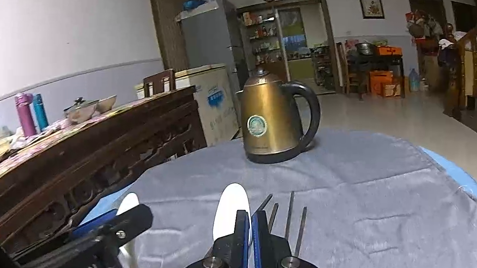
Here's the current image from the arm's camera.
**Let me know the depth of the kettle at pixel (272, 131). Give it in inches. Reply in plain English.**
Measured from the camera, the kettle at pixel (272, 131) is 22.1 inches away.

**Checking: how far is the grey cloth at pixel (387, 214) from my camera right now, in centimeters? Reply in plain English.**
The distance from the camera to the grey cloth at pixel (387, 214) is 32.5 centimeters.

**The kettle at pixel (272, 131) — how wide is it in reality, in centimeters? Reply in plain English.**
The span of the kettle at pixel (272, 131) from edge to edge is 19.5 centimeters.

